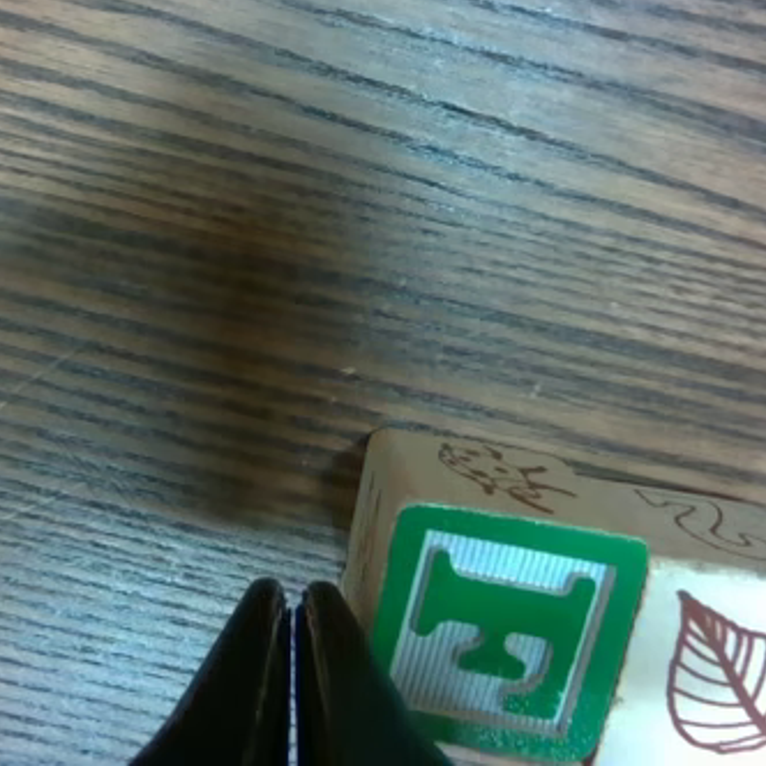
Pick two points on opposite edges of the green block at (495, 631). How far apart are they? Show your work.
Actual size ≈ 2.9 cm
Edges: (380, 608), (622, 657)
Apparent size = √((622 − 380)² + (657 − 608)²) = 247 px
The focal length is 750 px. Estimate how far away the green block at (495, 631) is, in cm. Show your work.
Depth = focal length × actual size / apparent size = 750 × 2.9 / 247 = 8.8 cm
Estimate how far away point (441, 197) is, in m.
0.107
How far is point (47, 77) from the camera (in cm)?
10.5
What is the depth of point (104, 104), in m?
0.105
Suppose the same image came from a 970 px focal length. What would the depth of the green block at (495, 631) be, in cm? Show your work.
Depth = focal length × actual size / apparent size = 970 × 2.9 / 247 = 11.4 cm
